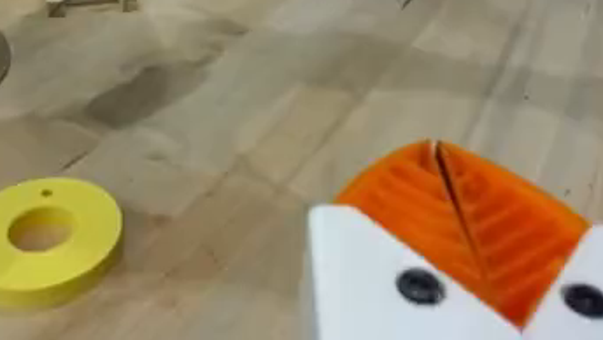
The spot at 521,135 is at a depth of 49.9 cm.
Relative to the camera, the spot at 470,232 sits at a depth of 14.0 cm.
In camera coordinates, the spot at 456,326 has a depth of 10.9 cm.
In this image, the depth of the spot at 58,314 is roughly 33.7 cm.
